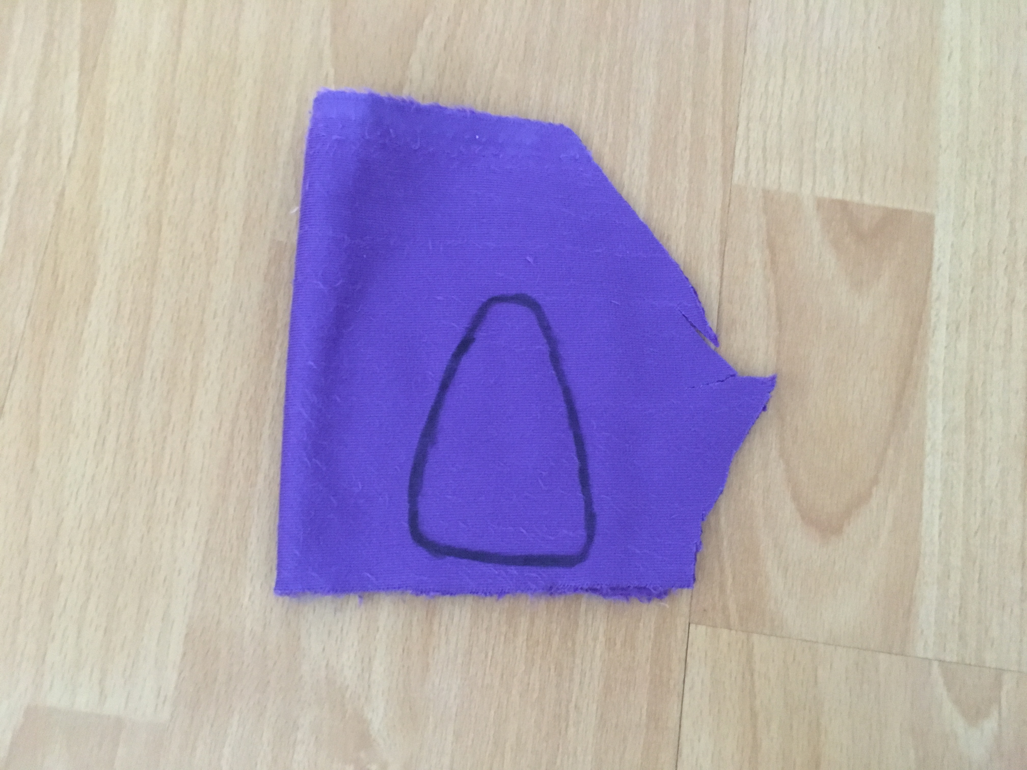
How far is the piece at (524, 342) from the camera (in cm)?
24.3
